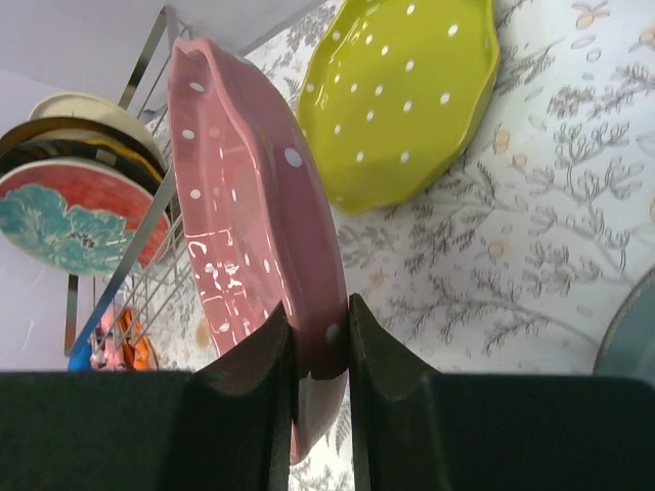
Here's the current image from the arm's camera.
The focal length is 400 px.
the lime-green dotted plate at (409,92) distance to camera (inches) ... 11.6
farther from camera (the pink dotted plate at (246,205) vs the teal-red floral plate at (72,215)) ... teal-red floral plate
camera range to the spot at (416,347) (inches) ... 11.0
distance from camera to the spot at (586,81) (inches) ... 8.5
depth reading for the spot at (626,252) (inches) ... 7.6
